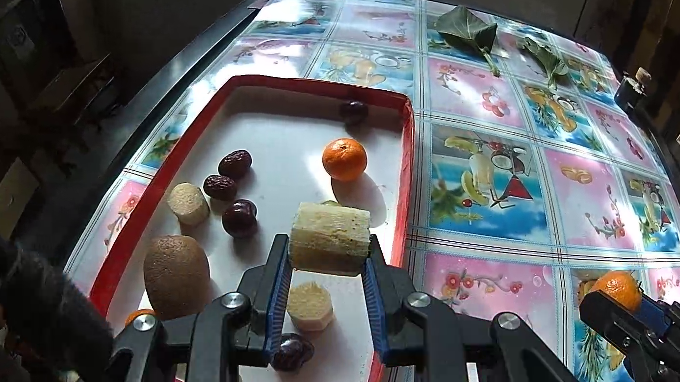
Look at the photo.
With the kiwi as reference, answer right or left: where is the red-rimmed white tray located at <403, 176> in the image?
right
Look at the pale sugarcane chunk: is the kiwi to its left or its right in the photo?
left
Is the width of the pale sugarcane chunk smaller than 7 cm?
Yes
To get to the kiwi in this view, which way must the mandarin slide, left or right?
left
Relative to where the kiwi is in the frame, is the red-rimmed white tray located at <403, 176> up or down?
up
